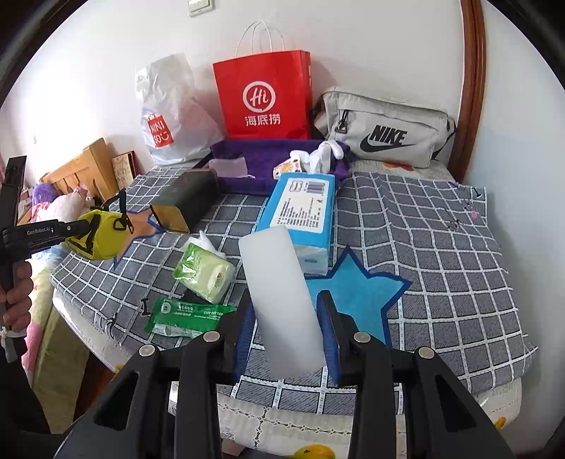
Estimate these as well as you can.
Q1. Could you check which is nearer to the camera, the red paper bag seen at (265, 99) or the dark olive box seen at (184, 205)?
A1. the dark olive box

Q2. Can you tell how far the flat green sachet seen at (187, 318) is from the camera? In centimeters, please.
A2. ~23.5 cm

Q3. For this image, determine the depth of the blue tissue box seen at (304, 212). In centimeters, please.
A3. ~27.5 cm

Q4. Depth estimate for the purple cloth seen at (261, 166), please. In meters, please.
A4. ~0.485 m

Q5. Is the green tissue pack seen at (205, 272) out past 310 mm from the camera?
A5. nope

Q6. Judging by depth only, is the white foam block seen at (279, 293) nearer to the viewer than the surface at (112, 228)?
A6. yep

